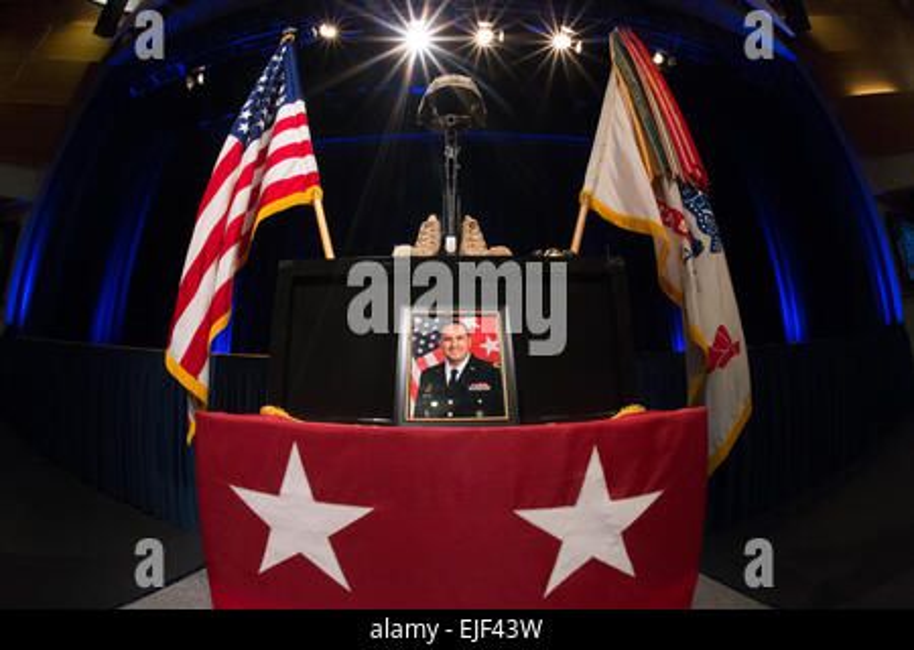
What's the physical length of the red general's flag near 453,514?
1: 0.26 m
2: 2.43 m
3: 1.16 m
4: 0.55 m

3

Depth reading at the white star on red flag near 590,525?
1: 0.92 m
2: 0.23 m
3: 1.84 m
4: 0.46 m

1

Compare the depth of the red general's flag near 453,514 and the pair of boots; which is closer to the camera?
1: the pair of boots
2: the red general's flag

2

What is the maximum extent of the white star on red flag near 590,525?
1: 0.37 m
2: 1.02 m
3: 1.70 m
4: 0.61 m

1

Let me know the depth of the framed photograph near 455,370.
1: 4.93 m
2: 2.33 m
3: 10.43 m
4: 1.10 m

4

